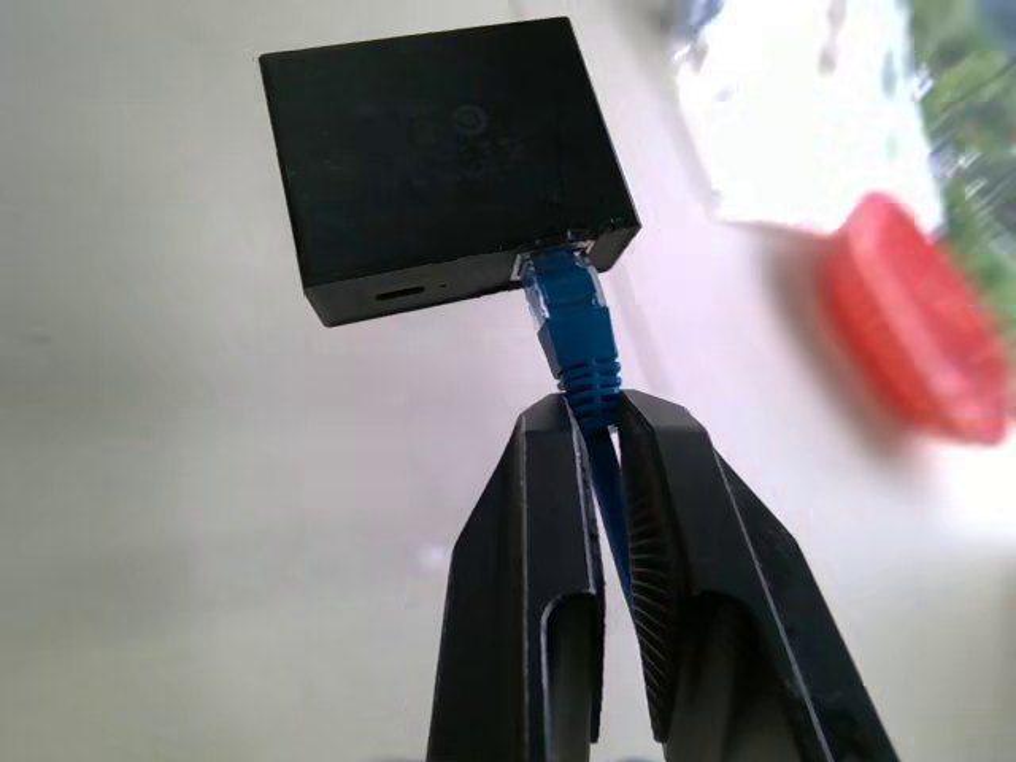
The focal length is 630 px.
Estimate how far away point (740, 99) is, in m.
0.341
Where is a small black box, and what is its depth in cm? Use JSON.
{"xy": [446, 154], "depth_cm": 9.8}
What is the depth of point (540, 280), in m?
0.099
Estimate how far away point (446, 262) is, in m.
0.095
